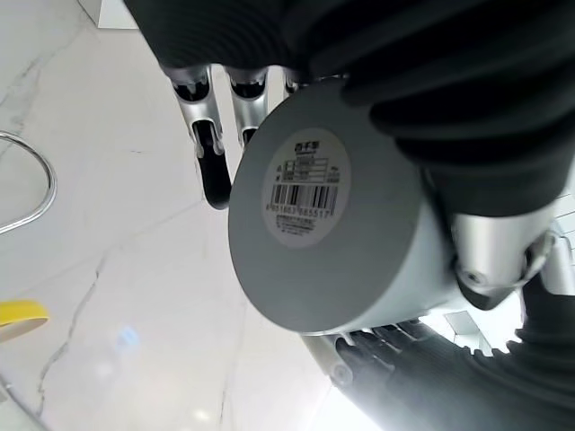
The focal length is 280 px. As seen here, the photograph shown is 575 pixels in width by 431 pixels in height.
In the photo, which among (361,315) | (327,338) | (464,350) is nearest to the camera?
(361,315)

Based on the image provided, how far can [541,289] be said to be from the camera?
0.366 ft

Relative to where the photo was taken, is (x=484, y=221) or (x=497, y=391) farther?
(x=497, y=391)

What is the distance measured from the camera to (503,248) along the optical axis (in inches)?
2.75

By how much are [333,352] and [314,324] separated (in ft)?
0.183

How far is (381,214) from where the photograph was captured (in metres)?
0.078

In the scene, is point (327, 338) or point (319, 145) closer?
point (319, 145)

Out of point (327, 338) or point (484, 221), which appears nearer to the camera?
point (484, 221)

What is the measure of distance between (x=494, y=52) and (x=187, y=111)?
0.109m

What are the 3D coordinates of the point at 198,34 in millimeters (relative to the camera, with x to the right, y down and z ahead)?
(-22, -45, 64)

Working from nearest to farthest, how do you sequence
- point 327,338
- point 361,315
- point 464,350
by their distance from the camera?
1. point 361,315
2. point 464,350
3. point 327,338

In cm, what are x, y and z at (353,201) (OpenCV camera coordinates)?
(1.8, -0.9, 8.5)

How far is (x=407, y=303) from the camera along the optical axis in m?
0.087

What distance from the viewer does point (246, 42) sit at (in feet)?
0.212

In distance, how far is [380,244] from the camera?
7.7 cm

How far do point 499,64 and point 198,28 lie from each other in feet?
0.196

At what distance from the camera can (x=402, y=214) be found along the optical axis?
7.4cm

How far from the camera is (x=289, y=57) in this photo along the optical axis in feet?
0.224

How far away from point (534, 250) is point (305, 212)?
0.064 meters

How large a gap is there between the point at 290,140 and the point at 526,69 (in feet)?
0.233

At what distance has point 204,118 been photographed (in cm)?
12.0

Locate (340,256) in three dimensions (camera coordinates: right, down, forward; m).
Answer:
(0.015, 0.008, 0.088)
